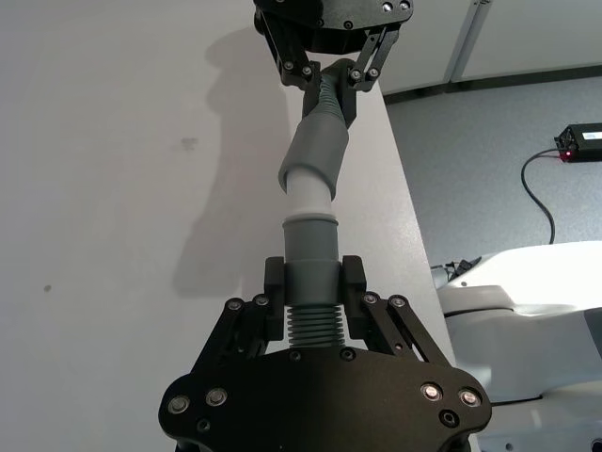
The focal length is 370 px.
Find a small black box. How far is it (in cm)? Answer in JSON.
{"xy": [582, 140], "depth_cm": 102.7}
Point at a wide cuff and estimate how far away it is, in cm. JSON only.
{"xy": [316, 150], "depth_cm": 18.4}
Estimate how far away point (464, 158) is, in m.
1.062
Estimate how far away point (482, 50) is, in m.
1.038
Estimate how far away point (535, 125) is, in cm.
111.8
